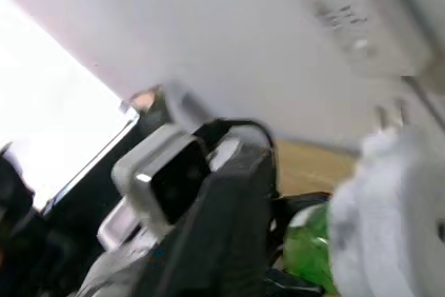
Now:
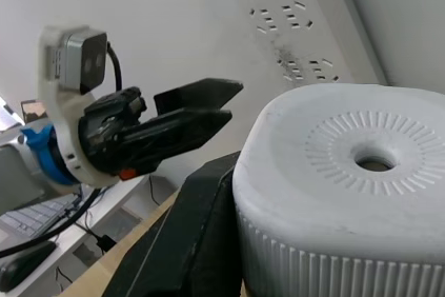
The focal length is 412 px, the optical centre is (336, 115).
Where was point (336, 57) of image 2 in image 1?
[362, 0]
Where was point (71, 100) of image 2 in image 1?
moved
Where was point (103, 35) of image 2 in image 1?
moved
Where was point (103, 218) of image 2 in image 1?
hidden
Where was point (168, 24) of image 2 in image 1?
[225, 4]
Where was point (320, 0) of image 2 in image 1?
out of view
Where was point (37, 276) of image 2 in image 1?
hidden
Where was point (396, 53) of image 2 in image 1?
out of view
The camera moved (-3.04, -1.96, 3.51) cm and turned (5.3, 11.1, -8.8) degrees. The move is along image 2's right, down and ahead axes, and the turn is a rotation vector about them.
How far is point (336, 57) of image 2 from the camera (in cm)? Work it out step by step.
Same point in image 1: (362, 0)
Lens distortion: small
Corrected for the turn = (362, 0) rotated by (-5.3, -11.1, 8.8) degrees = (297, 39)
Disparity in x = 297 - 336 = -39 px
Pixels from centre = 297 - 336 = -39 px
Depth = (focal length * move right - pixels from centre * move ahead) / disparity = (412 * (-3.04) - (-39) * 3.51) / (-39) = (-1252.48 - (-136.89)) / (-39) = -1115.59 / (-39) = 28.6 cm
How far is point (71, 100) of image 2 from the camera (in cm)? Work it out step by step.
Same point in image 1: it moved, so can't triangulate
Depth by eye ~ 28.0 cm
